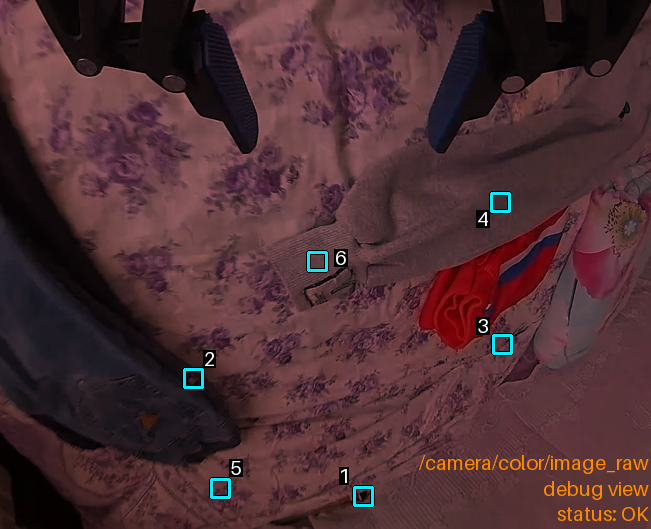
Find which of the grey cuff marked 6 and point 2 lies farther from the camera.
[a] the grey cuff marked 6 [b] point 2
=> b
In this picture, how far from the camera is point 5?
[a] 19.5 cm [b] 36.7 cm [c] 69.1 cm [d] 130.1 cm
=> b
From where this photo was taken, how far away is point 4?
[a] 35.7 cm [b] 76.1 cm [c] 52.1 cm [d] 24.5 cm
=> d
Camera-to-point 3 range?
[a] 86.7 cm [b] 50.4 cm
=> b
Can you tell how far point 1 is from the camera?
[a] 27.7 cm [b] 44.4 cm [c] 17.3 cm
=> b
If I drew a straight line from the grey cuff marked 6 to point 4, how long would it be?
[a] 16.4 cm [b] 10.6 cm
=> a
